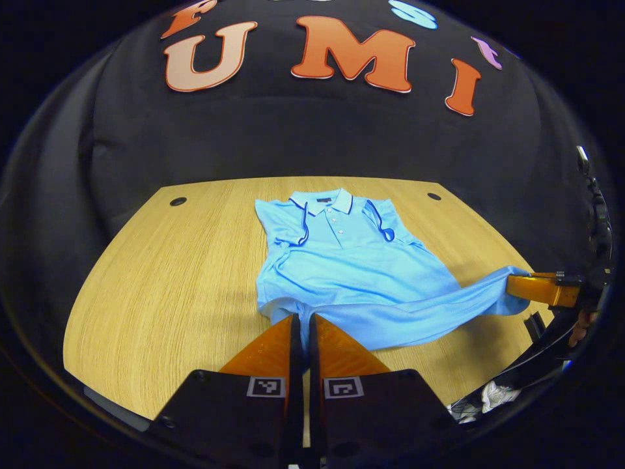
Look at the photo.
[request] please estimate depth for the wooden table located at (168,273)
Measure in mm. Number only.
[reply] 310
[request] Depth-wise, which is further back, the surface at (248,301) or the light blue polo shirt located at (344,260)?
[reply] light blue polo shirt located at (344,260)
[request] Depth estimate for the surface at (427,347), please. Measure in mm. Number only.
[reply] 212
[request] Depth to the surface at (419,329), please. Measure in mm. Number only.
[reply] 194
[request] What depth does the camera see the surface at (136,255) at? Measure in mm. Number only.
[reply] 337
